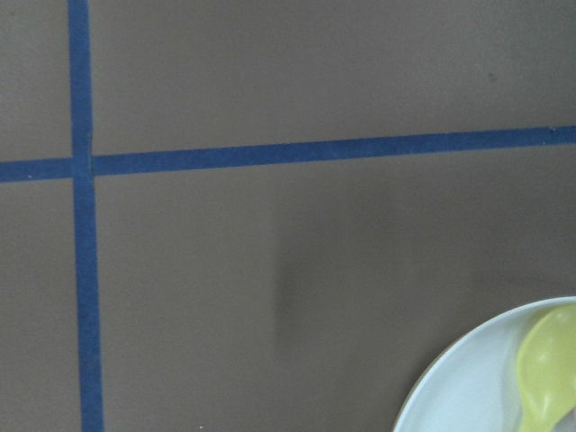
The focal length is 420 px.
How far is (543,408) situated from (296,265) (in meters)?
0.134

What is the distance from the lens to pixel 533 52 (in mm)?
219

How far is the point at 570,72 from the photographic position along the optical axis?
0.719ft

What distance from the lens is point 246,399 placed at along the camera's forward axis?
0.199 metres

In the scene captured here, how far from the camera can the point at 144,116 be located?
20.5 cm

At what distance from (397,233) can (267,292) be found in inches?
2.78

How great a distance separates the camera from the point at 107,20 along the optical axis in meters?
0.207

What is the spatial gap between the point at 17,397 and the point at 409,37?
0.851 ft

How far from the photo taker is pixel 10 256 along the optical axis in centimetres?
19.7

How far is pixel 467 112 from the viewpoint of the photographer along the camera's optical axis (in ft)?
0.704

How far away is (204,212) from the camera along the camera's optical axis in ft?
0.668

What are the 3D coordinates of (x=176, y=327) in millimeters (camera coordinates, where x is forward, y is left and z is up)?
(199, 53, -52)

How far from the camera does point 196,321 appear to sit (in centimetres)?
20.0

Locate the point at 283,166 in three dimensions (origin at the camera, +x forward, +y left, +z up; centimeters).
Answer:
(20.7, 0.2, 2.6)

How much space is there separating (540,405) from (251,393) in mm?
136

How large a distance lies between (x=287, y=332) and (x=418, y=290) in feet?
0.222

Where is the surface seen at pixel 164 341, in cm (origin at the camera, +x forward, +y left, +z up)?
(19.9, 5.9, -5.9)
